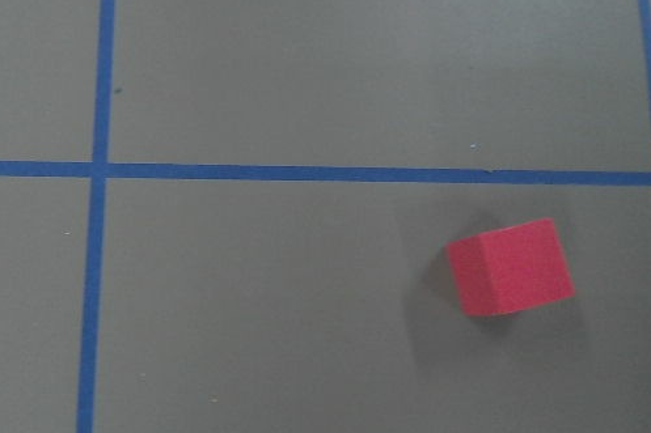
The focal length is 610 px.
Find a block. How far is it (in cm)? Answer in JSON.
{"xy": [510, 270], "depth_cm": 36.5}
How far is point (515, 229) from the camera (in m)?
0.37
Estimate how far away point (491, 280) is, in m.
0.36
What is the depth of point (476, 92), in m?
0.44
